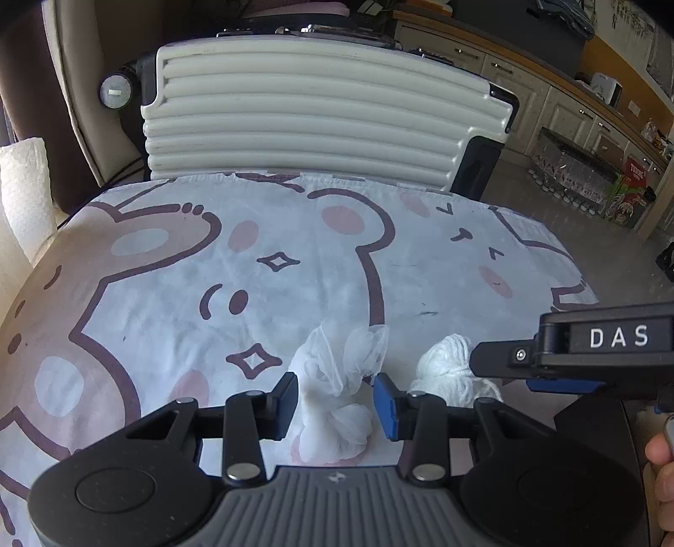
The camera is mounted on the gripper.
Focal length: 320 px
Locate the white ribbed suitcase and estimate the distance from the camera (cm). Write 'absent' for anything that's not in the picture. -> (312,110), 30.9 centimeters
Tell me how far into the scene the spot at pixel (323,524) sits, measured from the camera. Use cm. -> Approximately 4.6 centimeters.
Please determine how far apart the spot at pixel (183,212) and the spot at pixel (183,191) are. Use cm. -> It comes to 3.8 centimeters.
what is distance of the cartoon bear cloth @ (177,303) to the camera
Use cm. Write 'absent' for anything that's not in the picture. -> It's about 23.1 centimeters away.
